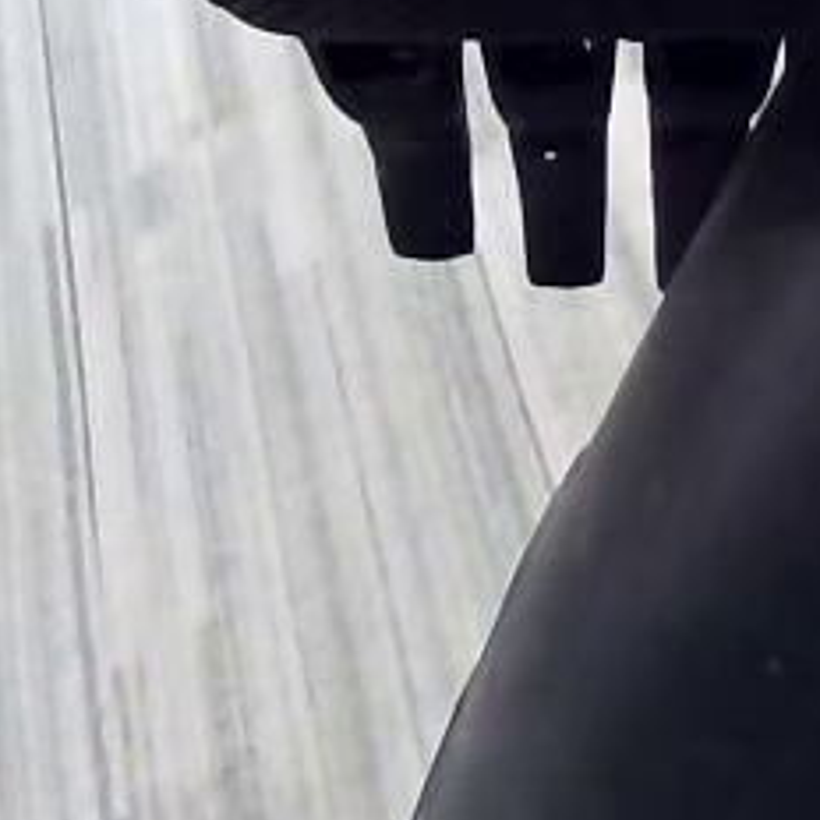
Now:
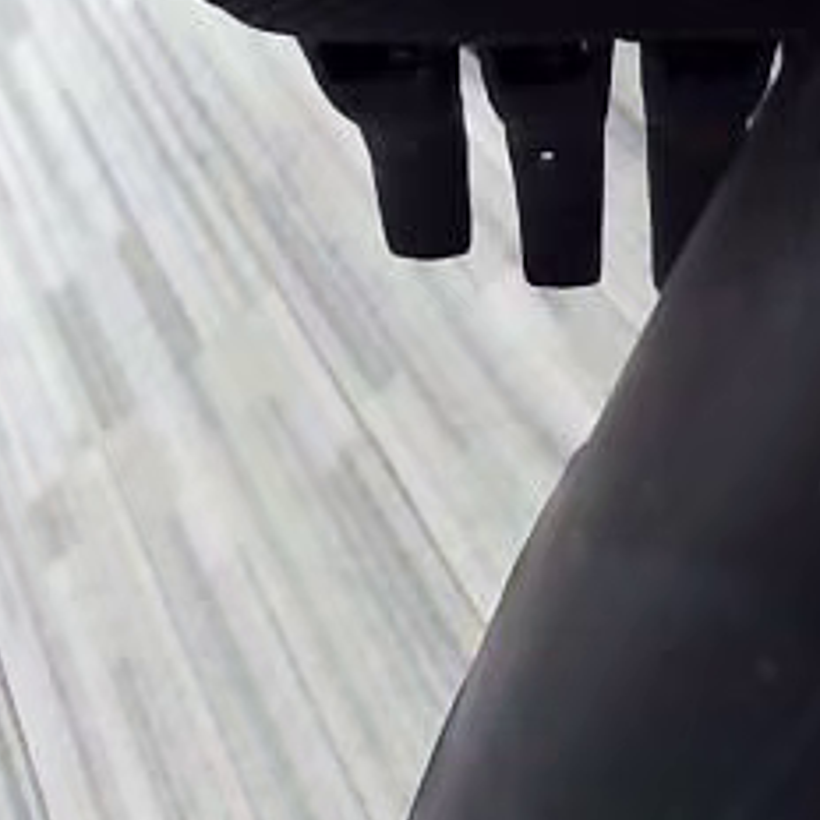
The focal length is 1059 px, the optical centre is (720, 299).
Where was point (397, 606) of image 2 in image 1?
[446, 348]
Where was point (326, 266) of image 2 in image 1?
hidden
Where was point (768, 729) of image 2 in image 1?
on the gripper
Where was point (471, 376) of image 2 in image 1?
hidden
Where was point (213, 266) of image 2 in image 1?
out of view
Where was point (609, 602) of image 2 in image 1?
on the gripper
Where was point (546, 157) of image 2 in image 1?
on the gripper
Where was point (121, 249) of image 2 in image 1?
out of view
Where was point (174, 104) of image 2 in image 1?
out of view
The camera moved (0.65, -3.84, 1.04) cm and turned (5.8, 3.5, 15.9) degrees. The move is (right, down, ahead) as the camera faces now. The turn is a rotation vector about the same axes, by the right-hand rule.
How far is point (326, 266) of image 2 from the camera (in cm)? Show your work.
Match in image 1: hidden, so can't triangulate
Depth ≈ 82.5 cm
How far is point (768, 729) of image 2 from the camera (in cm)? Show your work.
Match in image 1: it moves with the camera, so can't triangulate
Depth ≈ 6.9 cm
